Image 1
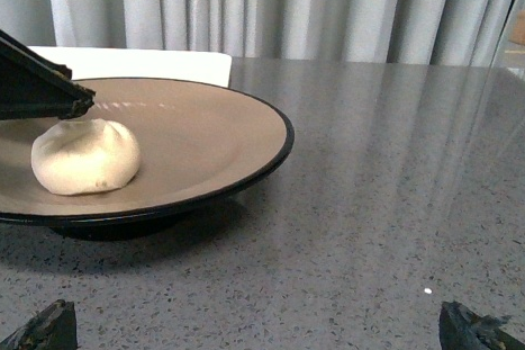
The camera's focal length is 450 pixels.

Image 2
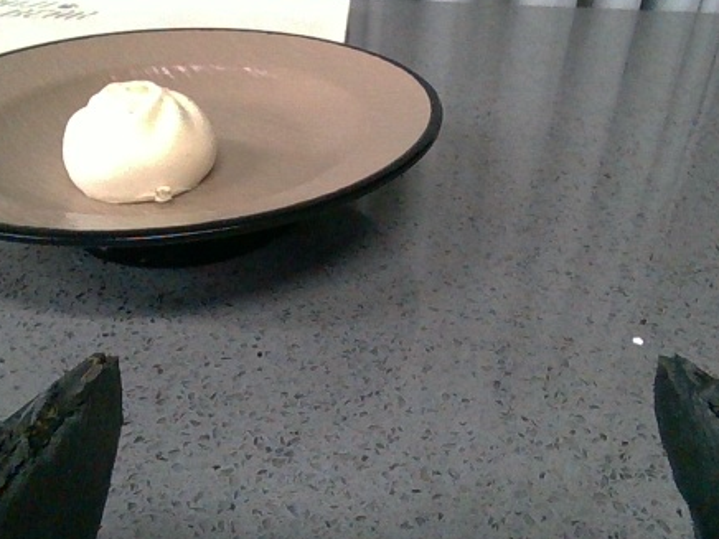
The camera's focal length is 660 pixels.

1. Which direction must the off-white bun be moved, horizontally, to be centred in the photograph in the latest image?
right
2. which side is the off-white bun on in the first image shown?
left
